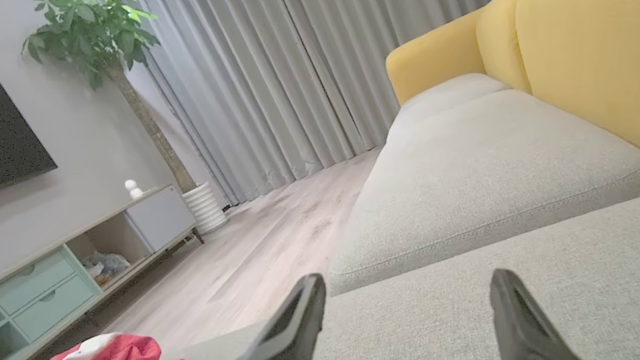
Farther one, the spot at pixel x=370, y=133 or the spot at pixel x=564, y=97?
the spot at pixel x=370, y=133
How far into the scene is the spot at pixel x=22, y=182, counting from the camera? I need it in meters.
~2.72 metres
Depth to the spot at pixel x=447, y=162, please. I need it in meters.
~0.81 metres
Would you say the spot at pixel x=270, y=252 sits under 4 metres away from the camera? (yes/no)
yes
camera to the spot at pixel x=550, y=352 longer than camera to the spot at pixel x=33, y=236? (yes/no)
no
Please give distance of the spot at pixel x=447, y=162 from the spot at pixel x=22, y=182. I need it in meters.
~2.73 metres
